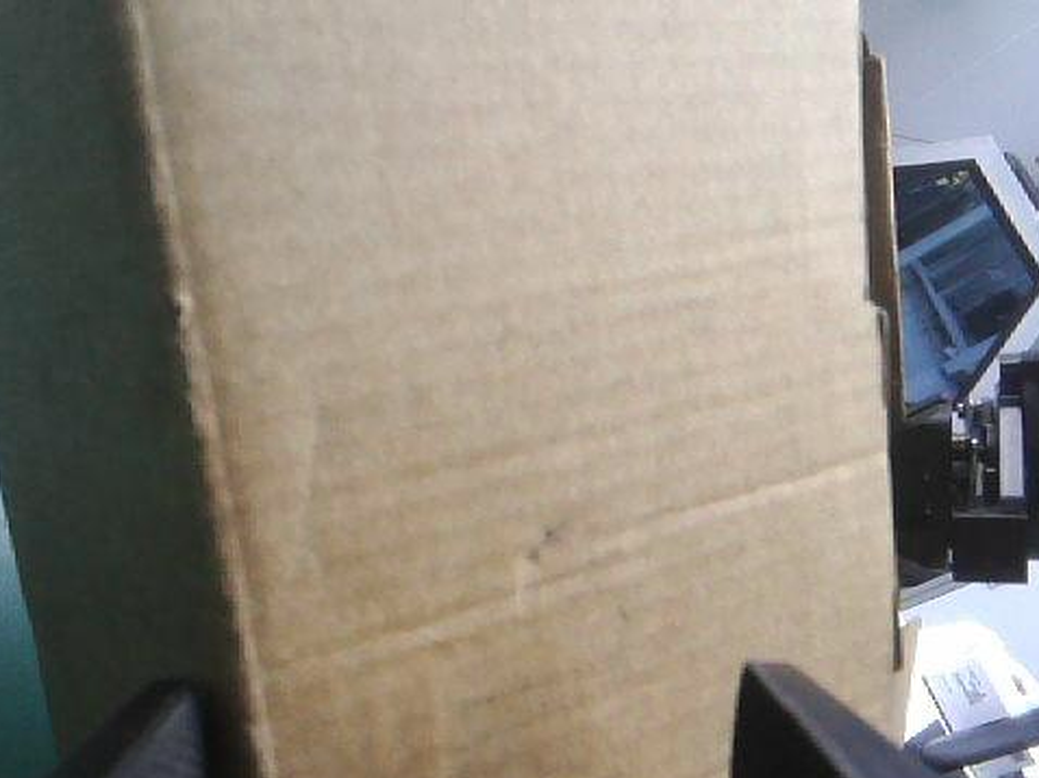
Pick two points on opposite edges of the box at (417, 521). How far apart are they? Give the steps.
Physical size ~ 13.9 cm
Edge pixels: (9, 521), (887, 521)
Size in the image = 887 - 9 = 878 px
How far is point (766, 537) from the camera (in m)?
0.152
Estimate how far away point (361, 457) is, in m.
0.115
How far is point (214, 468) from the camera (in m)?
0.106
